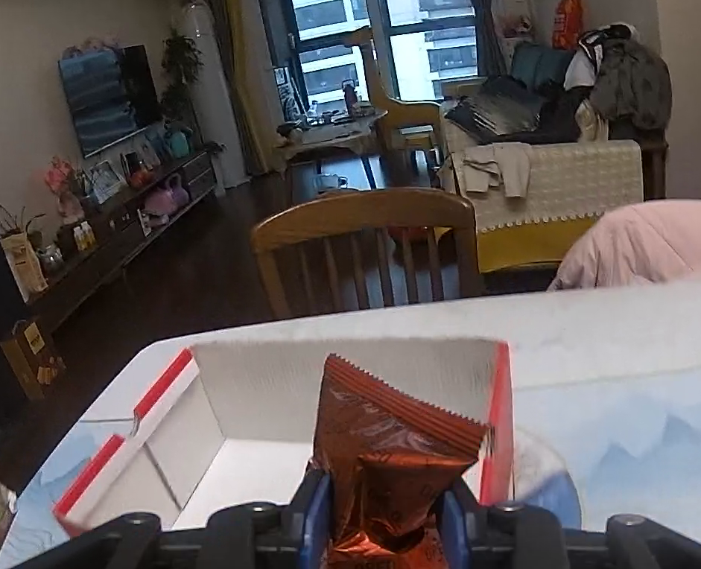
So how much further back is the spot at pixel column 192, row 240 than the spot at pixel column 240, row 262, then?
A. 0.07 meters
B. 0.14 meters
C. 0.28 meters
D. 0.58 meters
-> D
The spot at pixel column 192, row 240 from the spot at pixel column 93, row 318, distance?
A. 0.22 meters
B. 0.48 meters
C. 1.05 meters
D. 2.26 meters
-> C
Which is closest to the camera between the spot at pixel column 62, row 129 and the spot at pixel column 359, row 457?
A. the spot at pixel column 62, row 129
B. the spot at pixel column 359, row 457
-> B
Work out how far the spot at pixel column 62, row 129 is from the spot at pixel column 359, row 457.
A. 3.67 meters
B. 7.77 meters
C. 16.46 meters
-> A
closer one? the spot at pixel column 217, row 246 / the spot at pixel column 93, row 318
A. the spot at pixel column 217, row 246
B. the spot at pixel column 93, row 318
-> B
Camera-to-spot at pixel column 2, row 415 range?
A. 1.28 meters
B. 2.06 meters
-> B
